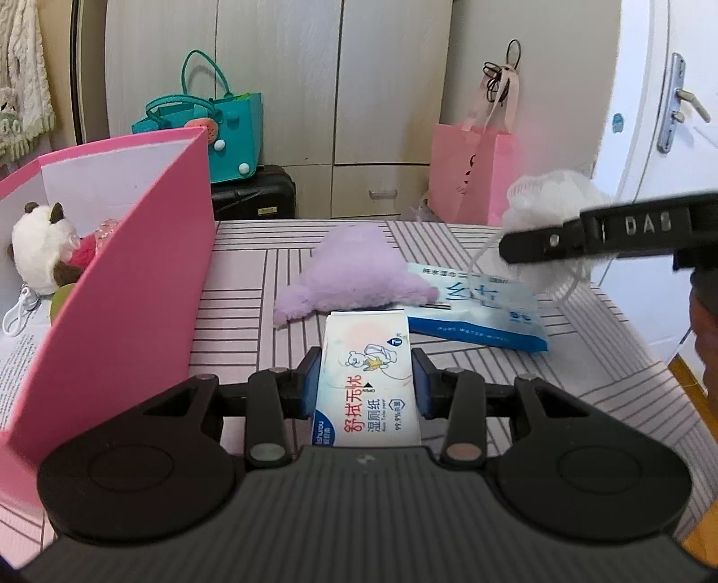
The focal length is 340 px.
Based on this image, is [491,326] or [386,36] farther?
[386,36]

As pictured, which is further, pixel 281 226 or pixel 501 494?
pixel 281 226

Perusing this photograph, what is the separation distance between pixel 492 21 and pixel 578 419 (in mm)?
983

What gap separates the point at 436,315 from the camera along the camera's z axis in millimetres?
221

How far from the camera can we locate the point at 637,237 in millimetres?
95

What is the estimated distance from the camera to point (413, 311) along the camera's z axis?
22.2 centimetres

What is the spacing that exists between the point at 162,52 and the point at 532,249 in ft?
3.303

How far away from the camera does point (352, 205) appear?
1109mm

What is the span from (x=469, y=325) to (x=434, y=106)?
0.970 m

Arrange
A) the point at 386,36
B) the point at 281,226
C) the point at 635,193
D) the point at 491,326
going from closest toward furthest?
the point at 491,326
the point at 281,226
the point at 635,193
the point at 386,36

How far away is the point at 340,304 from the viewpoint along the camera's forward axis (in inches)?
8.82

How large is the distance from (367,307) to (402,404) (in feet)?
0.366

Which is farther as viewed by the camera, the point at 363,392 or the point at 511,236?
the point at 511,236

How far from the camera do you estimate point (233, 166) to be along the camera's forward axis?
74.0 centimetres

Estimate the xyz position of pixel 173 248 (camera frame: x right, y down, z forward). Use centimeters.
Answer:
(-10.3, -1.6, 16.1)

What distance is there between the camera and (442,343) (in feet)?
0.737

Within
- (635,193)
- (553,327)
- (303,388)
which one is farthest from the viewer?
(635,193)

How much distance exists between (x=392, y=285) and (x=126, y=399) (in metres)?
0.173

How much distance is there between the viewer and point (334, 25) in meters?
0.747

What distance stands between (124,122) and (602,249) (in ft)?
3.563

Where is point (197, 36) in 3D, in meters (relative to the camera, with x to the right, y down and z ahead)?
(-0.450, -0.655, 0.652)

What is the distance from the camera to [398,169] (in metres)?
1.078

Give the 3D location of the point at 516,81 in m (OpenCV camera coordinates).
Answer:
(0.348, -0.444, 0.608)
